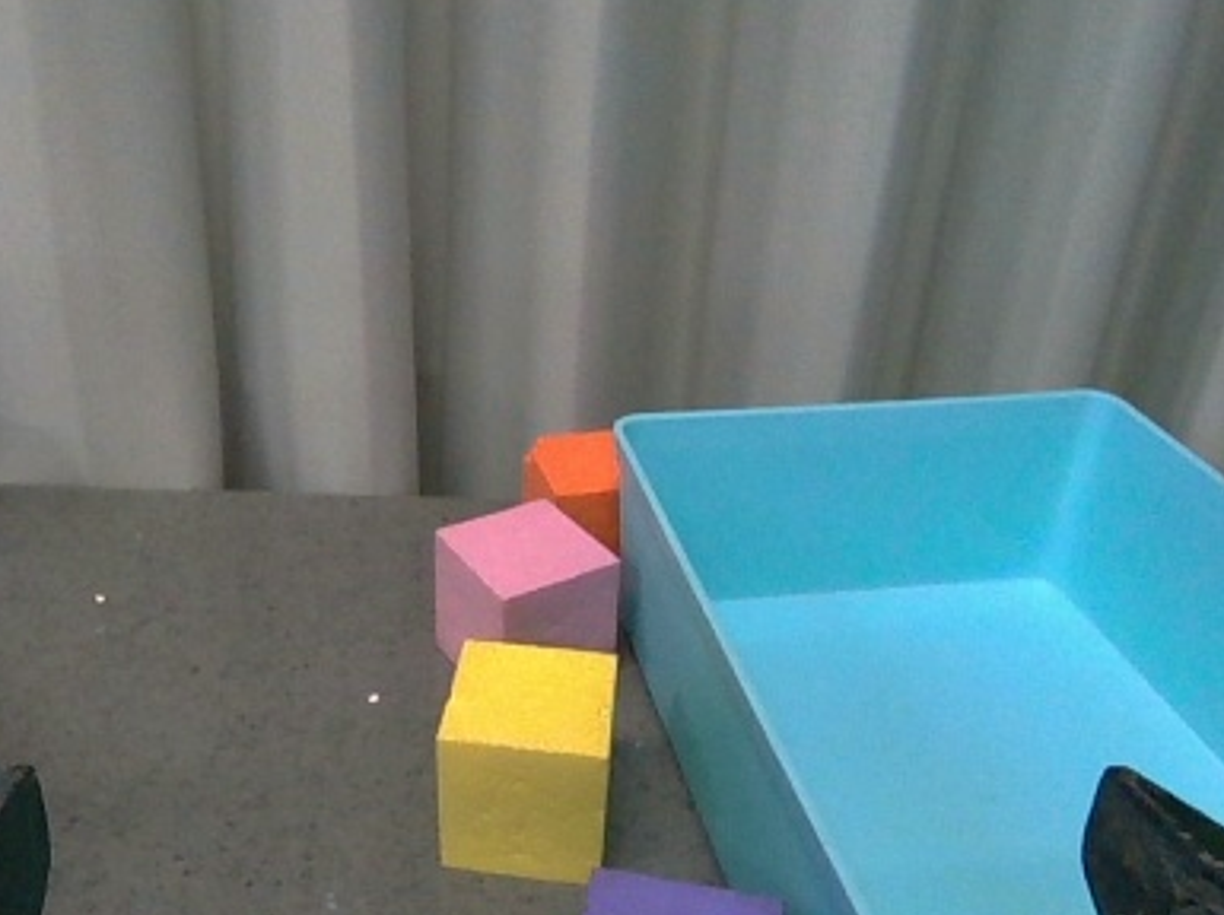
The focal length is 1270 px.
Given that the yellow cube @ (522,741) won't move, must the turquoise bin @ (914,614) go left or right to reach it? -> left
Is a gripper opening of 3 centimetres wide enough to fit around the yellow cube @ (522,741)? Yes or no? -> No
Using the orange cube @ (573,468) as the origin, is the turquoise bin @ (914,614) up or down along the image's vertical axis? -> down
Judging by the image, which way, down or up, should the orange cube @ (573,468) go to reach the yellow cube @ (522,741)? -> down
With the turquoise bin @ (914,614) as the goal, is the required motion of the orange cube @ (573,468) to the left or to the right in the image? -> right
